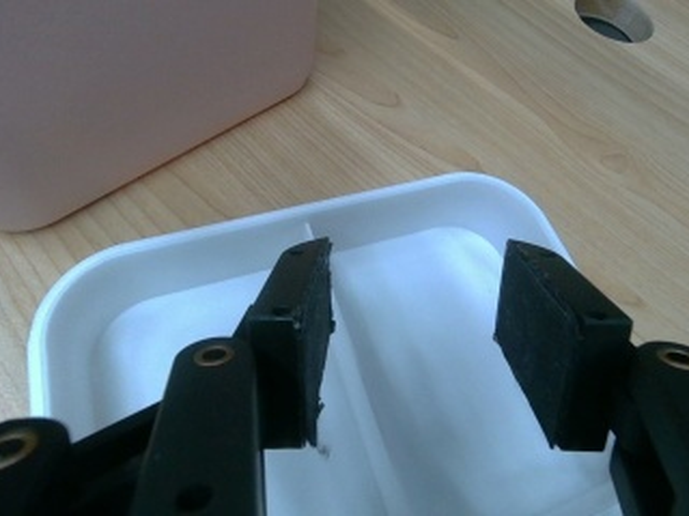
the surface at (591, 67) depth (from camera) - 9.7 inches
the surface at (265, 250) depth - 6.4 inches
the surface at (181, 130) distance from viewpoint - 7.1 inches
